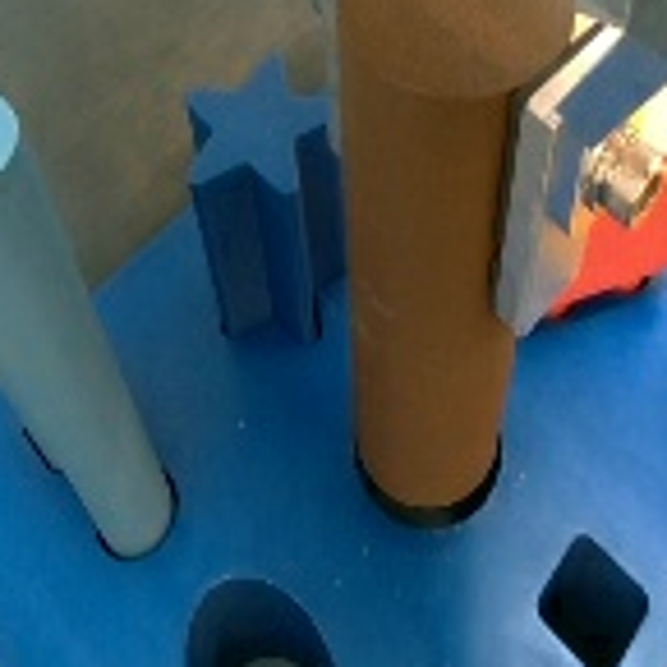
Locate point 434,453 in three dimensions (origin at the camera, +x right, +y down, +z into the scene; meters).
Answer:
(0.024, 0.021, 0.165)

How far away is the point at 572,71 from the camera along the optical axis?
0.104 m

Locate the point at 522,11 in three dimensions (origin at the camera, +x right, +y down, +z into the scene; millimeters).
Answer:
(31, -39, 115)

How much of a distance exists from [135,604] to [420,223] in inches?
4.59

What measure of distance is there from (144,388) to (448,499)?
9.7cm

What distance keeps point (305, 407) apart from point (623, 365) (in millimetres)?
97

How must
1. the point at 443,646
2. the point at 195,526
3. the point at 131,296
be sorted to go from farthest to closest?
the point at 131,296 → the point at 195,526 → the point at 443,646

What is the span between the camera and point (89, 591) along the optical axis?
19.4 cm

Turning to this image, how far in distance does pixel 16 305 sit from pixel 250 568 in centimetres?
8.5

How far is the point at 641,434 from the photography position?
202 millimetres

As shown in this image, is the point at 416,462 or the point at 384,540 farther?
the point at 384,540

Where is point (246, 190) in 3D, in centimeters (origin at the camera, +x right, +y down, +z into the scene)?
(-2.3, -2.9, 19.6)

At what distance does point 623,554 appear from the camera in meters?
0.186

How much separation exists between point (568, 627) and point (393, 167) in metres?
0.151

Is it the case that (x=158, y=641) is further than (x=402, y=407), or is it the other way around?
(x=158, y=641)

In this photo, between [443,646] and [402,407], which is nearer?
[402,407]

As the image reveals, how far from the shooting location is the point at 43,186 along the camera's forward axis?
132 millimetres

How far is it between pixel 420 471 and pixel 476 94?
82mm

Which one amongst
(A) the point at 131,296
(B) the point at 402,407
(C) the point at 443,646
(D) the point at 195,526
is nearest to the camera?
(B) the point at 402,407

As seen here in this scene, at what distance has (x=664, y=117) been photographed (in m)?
0.187

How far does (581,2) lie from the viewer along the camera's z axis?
37.4 cm

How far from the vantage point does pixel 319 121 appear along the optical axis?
0.641 ft

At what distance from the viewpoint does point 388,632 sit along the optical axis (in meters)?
0.182
